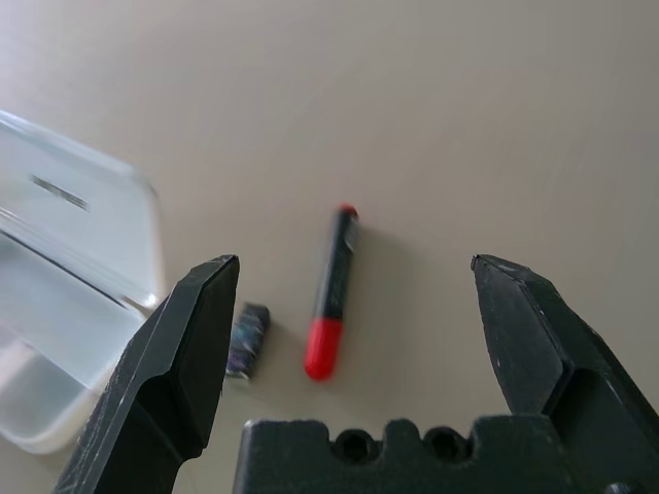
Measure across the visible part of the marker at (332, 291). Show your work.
Physical size: about 1.5 cm
Edges: (319, 289), (345, 294)
Size in pixels = sqrt((345 - 319)^2 + (294 - 289)^2) = 26 px
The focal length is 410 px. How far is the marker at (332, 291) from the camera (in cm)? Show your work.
Depth = focal length * physical size / size in pixels = 410 * 1.5 / 26 = 23.7 cm
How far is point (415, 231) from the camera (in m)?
0.28
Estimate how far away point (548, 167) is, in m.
0.32
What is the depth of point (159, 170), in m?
0.34
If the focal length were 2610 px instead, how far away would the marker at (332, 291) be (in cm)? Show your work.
Depth = focal length * physical size / size in pixels = 2610 * 1.5 / 26 = 150.6 cm
